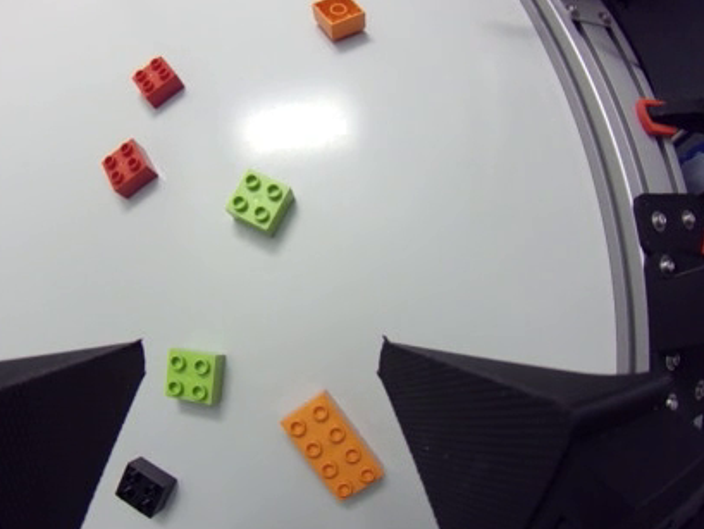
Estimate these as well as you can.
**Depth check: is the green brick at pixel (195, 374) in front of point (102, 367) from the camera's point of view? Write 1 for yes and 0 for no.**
0

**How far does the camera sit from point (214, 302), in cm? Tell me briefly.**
The depth of point (214, 302) is 24.2 cm.

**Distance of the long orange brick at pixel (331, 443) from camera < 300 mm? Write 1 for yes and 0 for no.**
1

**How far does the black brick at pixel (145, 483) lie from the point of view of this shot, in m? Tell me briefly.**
The black brick at pixel (145, 483) has a depth from the camera of 0.201 m.

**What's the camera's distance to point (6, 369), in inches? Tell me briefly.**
The z-distance from the camera to point (6, 369) is 1.9 in.

